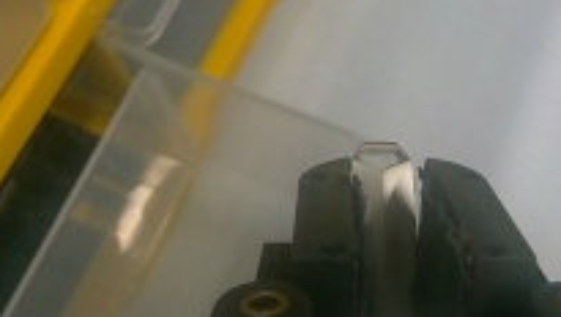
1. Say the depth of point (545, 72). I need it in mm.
272
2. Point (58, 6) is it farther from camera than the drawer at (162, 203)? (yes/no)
no
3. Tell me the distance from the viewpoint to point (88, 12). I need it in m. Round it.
0.16
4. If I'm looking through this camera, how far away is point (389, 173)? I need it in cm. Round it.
9
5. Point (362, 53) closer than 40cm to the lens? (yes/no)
yes
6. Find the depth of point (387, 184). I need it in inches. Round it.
4
